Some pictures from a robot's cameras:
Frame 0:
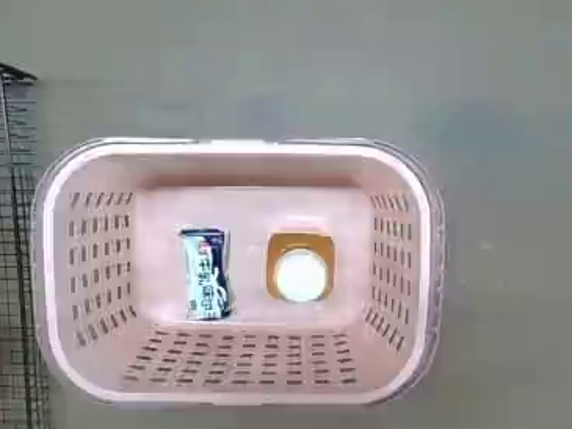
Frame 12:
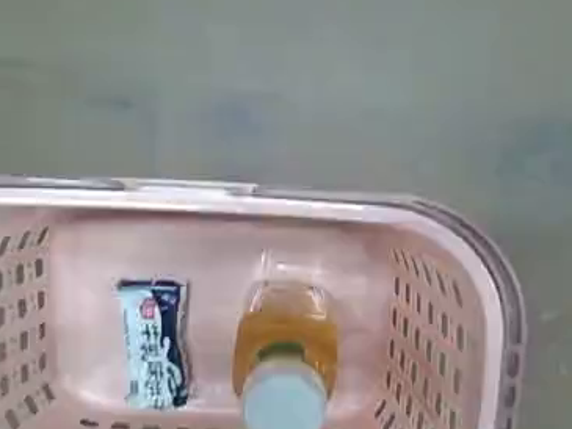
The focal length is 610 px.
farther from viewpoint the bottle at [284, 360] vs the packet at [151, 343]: packet
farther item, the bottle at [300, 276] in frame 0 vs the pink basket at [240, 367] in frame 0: pink basket
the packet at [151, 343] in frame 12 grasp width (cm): 4.0
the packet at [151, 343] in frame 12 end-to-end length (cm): 8.9
